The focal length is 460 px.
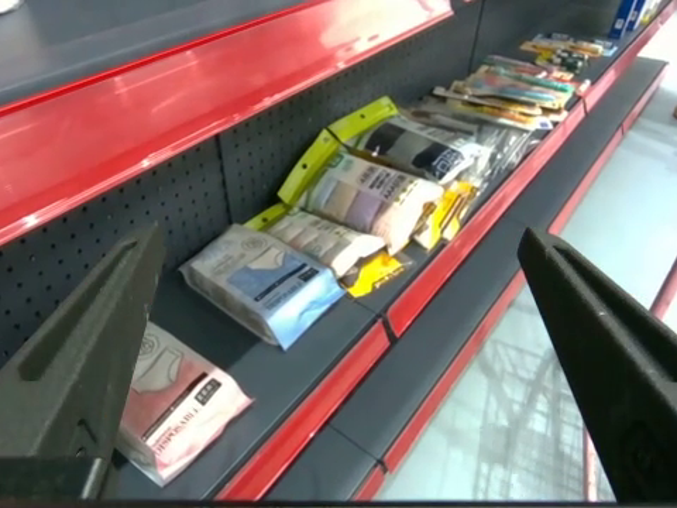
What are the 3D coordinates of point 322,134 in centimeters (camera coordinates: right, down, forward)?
(-3.0, -20.6, 80.6)

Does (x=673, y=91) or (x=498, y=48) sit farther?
(x=673, y=91)

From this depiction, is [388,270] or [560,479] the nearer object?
[388,270]

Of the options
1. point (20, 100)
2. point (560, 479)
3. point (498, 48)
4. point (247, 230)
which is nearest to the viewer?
point (20, 100)

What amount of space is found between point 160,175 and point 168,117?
0.46 m

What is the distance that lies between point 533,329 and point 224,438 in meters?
1.00

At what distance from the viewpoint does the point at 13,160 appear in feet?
0.52

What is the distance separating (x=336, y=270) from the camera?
2.079ft

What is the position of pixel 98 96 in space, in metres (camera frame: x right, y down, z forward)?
(-0.095, -0.062, 0.177)

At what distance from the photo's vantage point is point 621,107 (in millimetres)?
1889

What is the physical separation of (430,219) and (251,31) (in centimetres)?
53.3

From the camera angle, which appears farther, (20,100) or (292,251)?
(292,251)

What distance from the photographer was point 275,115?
2.439 feet

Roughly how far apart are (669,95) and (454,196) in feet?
7.35

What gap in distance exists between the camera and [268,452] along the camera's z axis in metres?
0.49

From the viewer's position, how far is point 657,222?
5.401 feet

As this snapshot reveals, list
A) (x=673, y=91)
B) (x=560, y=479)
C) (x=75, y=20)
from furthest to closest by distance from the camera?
(x=673, y=91)
(x=560, y=479)
(x=75, y=20)

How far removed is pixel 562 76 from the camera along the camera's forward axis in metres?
1.23

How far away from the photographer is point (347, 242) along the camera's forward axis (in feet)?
2.18

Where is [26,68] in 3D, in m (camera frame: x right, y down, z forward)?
(-0.118, -0.070, 0.168)

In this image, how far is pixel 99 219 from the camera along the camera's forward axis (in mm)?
575

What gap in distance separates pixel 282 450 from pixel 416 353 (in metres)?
0.56

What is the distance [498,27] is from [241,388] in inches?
46.83
